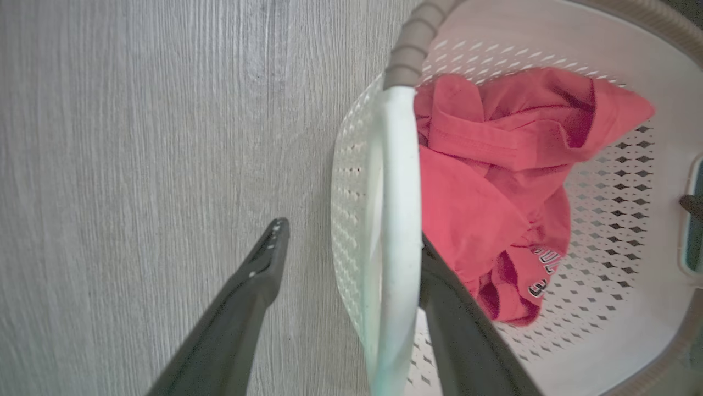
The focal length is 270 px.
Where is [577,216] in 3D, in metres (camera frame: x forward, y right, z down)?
(0.251, 0.220, 0.027)

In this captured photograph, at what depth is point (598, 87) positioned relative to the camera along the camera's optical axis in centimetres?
17.5

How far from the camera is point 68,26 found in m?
0.168

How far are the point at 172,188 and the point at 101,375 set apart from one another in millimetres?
159

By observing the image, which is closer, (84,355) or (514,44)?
(514,44)

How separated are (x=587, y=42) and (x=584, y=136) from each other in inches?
2.56

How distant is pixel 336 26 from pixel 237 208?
0.566ft

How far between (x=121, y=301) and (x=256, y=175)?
139 millimetres

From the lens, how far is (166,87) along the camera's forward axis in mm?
191

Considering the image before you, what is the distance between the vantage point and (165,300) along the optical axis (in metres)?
0.205

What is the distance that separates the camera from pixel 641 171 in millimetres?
212

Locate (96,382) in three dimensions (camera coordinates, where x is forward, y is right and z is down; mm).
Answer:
(196, -198, 152)

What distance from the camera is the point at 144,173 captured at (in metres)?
0.192

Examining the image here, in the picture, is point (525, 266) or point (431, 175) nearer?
point (431, 175)

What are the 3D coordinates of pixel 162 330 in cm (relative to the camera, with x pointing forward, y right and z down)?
(20.7, -14.8, 11.2)

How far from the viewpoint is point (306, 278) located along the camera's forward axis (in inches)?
9.38

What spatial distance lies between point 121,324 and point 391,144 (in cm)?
25.1

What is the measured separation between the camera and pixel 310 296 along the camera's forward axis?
242mm

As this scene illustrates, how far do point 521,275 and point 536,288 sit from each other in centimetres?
2.1

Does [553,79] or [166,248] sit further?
[166,248]

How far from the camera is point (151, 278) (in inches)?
7.90
